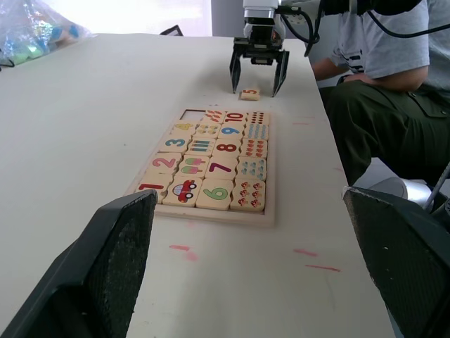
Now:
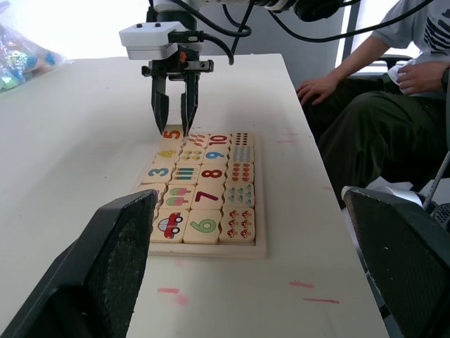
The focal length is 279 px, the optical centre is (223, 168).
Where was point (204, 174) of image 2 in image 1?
[219, 147]
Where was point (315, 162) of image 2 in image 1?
[328, 144]
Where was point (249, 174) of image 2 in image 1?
[263, 151]
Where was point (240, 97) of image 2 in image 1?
[258, 79]
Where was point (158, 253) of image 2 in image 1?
[172, 214]
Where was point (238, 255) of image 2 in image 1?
[247, 222]
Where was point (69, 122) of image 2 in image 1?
[91, 92]
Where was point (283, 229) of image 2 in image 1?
[292, 203]
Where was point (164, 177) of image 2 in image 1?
[181, 147]
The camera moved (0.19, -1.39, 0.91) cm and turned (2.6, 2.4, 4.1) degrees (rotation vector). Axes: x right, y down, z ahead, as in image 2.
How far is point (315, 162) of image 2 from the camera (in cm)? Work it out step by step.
Match in image 1: (328, 144)
Lens distortion: small
Corrected for the turn = (328, 144) rotated by (-2.6, -2.4, -4.1) degrees = (313, 150)
Disparity in y = 150 - 162 = -12 px
Pixels from centre = 150 - 168 = -18 px
Depth = (focal length * move down - pixels from centre * move ahead) / disparity = (279 * (-1.39) - (-18) * 0.91) / (-12) = (-387.81 - (-16.38)) / (-12) = -371.43 / (-12) = 31.0 cm
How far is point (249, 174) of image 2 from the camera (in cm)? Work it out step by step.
Match in image 1: (263, 151)
Lens distortion: small
Corrected for the turn = (263, 151) rotated by (-2.6, -2.4, -4.1) degrees = (250, 161)
Disparity in y = 161 - 174 = -13 px
Pixels from centre = 161 - 168 = -7 px
Depth = (focal length * move down - pixels from centre * move ahead) / disparity = (279 * (-1.39) - (-7) * 0.91) / (-13) = (-387.81 - (-6.37)) / (-13) = -381.44 / (-13) = 29.3 cm
